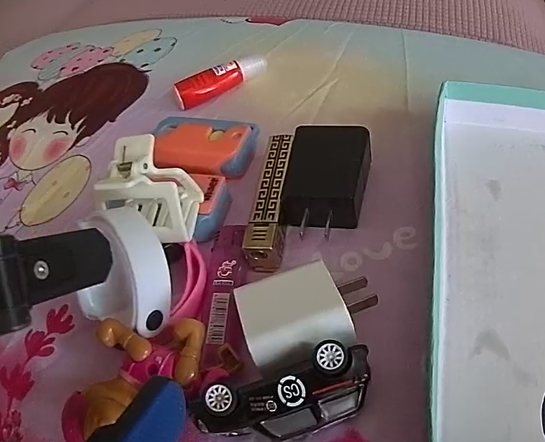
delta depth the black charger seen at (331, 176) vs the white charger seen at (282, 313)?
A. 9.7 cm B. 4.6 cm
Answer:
B.
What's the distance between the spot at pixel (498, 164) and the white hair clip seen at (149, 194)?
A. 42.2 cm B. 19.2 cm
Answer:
B.
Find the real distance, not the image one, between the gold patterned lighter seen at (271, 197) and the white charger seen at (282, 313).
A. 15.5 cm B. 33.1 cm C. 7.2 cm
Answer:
C.
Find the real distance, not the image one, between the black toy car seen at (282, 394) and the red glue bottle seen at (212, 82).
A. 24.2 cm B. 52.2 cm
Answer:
A.
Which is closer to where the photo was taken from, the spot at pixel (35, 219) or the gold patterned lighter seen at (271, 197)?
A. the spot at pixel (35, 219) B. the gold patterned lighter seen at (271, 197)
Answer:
B.
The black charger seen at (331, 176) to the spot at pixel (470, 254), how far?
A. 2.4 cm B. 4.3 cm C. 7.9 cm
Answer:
C.
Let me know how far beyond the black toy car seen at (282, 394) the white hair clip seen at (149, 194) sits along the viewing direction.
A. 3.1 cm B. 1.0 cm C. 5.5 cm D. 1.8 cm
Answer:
C.
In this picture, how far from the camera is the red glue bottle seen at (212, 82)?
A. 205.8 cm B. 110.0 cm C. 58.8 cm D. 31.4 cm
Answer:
D.
